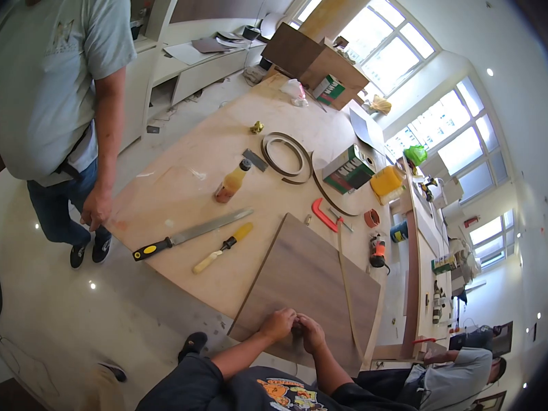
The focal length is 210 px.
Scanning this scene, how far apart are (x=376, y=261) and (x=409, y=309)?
83.6 centimetres

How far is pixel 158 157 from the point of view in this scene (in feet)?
2.054

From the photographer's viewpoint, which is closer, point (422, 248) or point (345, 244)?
point (345, 244)

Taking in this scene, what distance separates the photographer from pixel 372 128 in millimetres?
1967

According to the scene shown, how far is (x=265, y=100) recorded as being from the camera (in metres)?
1.109

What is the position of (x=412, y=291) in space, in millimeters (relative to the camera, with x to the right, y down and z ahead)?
(1113, 670, 1308)

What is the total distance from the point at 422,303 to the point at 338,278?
0.957 meters

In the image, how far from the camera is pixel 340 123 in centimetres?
155.9

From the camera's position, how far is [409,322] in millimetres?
1139

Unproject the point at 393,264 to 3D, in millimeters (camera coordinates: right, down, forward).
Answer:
(1771, 855, 2672)

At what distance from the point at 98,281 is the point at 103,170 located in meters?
0.963

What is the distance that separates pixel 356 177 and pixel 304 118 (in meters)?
0.530

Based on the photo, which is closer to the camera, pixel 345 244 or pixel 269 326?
pixel 269 326

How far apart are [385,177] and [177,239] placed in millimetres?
1265

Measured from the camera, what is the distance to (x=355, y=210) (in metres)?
1.062

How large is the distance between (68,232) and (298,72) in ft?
6.591

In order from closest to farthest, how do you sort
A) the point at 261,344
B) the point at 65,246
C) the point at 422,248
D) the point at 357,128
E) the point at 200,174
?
the point at 261,344, the point at 200,174, the point at 65,246, the point at 422,248, the point at 357,128

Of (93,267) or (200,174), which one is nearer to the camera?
(200,174)

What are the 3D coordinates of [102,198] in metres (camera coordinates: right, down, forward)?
(-0.420, -0.019, 0.394)

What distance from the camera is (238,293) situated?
571 millimetres

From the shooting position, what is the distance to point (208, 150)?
0.747 metres

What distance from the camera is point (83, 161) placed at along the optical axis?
39.4cm

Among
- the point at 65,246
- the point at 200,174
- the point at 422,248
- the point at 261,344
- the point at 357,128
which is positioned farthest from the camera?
the point at 357,128
